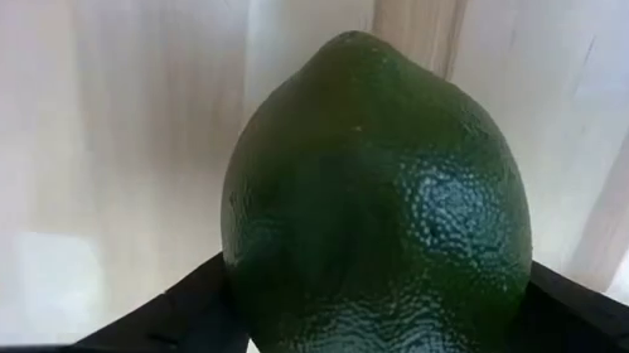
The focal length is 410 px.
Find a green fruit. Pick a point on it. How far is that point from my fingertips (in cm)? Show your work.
Where the fingertips would meet: pixel (377, 266), depth ≈ 10.9 cm
Green fruit: pixel (377, 216), depth ≈ 6.6 cm
Forward = object depth − fingertip depth = 6.6 − 10.9 = -4.3 cm
Right of the fingertips ≈ -0.4 cm
Down from the fingertips ≈ -1.5 cm
Distance = √(forward² + right² + down²) = √((-4.3)² + (-0.4)² + (-1.5)²) = 4.6 cm
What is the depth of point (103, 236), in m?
0.126
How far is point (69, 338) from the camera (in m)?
0.144
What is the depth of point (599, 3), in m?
0.101
